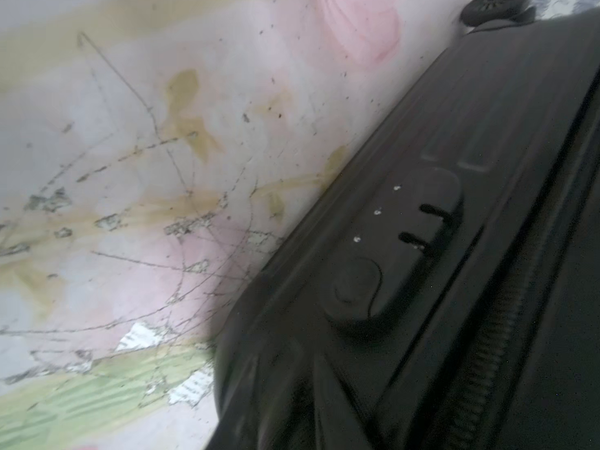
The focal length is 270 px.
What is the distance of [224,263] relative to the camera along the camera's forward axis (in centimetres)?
15.2

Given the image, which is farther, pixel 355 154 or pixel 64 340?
pixel 355 154

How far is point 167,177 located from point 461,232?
4.94 inches

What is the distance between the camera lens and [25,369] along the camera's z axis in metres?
0.102

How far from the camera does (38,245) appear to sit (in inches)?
3.69

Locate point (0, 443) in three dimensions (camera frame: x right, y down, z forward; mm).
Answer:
(-115, 78, 104)

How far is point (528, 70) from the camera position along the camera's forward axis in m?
0.159

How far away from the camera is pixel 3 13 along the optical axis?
7.3 centimetres

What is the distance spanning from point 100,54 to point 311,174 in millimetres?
121

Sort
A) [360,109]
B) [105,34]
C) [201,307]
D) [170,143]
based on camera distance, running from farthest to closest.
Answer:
[360,109] > [201,307] > [170,143] > [105,34]

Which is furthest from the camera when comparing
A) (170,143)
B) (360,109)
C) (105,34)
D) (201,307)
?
(360,109)

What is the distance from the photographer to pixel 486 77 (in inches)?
6.95

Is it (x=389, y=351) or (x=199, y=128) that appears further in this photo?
(x=199, y=128)

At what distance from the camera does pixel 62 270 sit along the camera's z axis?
0.331ft

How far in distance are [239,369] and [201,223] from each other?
67 mm

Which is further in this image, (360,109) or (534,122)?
(360,109)

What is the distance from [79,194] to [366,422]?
0.397 ft

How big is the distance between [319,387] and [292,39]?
151 millimetres

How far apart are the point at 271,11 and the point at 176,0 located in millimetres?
47

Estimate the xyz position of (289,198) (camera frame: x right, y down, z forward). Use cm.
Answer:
(-0.7, -1.6, 17.4)

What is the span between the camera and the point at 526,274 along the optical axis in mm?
95

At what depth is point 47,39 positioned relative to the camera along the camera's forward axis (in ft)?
0.266

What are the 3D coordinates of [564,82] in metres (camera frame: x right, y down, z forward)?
(0.133, -0.067, 0.140)
